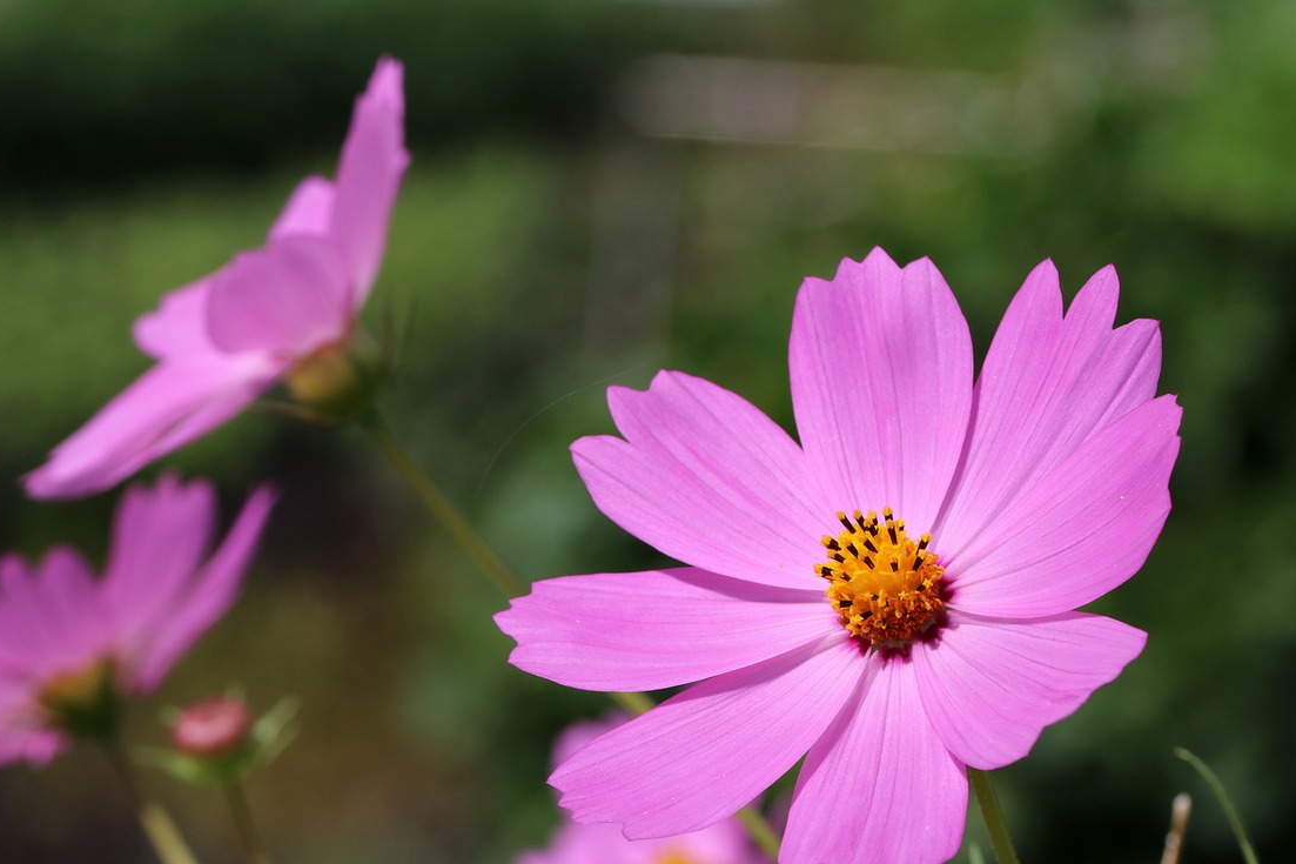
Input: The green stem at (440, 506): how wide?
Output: about 0.1 inches
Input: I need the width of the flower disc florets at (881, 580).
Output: about 0.5 inches
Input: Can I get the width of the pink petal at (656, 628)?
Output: about 0.5 inches
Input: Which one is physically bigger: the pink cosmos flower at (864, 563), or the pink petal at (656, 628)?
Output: the pink cosmos flower
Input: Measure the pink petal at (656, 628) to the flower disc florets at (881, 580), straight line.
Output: about 1.0 inches
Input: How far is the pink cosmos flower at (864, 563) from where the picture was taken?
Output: about 9.0 inches
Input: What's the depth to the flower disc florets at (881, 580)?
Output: about 9.0 inches
